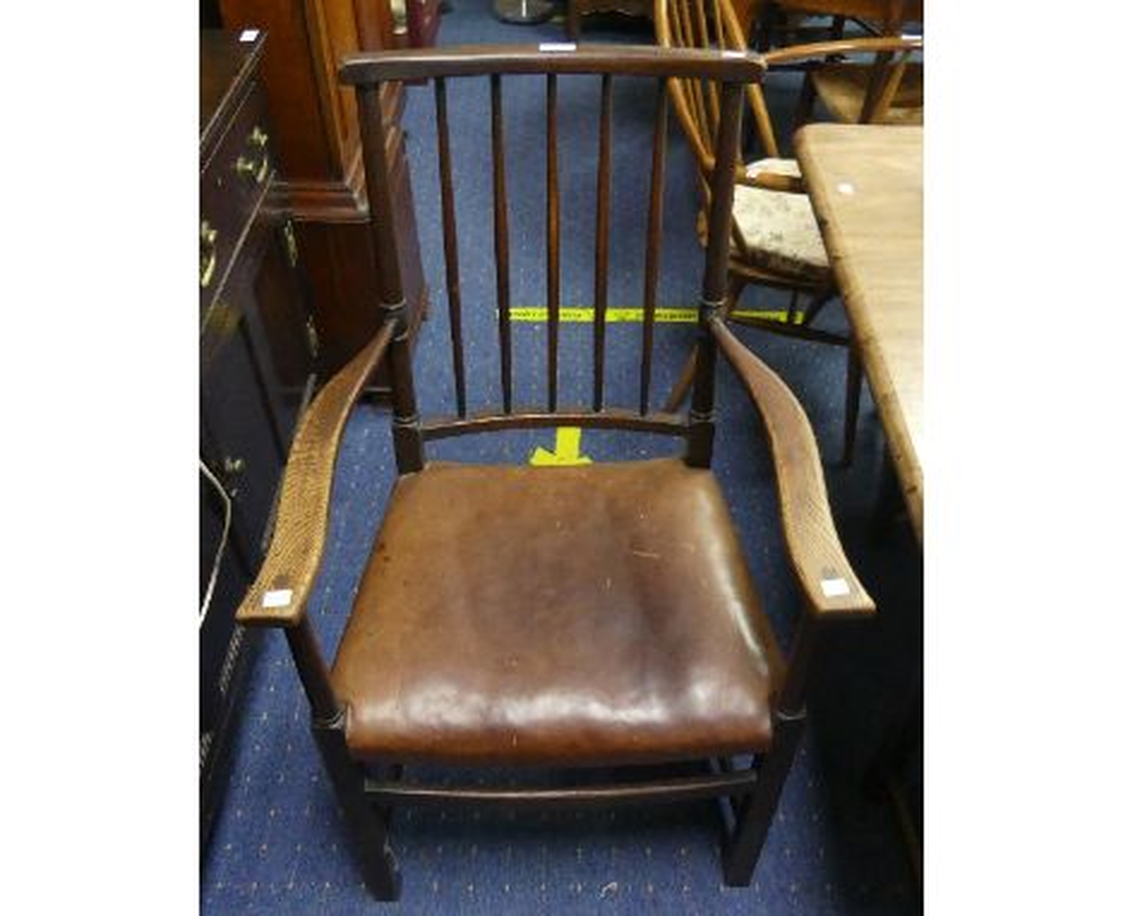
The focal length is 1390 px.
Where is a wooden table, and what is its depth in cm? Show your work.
Position in the image: (877, 269)
Endpoints: (853, 125), (920, 543)
Size in pixels = sqrt((920 - 853)**2 + (543 - 125)**2) = 423 px
Actual size ~ 49.8 cm
Distance = focal length * actual size / size in pixels = 1390 * 49.8 / 423 = 163.6 cm
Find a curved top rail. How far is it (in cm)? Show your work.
Position in the image: (550, 63)
Endpoints: (339, 68), (761, 63)
Size in pixels = sqrt((761 - 339)**2 + (68 - 63)**2) = 422 px
Actual size ~ 45.7 cm
Distance = focal length * actual size / size in pixels = 1390 * 45.7 / 422 = 150.5 cm
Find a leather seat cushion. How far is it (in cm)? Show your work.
Position in the image: (557, 622)
Endpoints: (346, 631), (764, 617)
Size in pixels = sqrt((764 - 346)**2 + (631 - 617)**2) = 418 px
Actual size ~ 46.3 cm
Distance = focal length * actual size / size in pixels = 1390 * 46.3 / 418 = 154.0 cm
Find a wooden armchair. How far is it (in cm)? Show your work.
Position in the image: (555, 535)
Endpoints: (548, 53), (555, 802)
Size in pixels = sqrt((555 - 548)**2 + (802 - 53)**2) = 749 px
Actual size ~ 81.9 cm
Distance = focal length * actual size / size in pixels = 1390 * 81.9 / 749 = 152.0 cm
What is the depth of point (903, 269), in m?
1.59
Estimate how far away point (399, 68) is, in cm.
149.8
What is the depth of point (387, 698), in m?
1.48
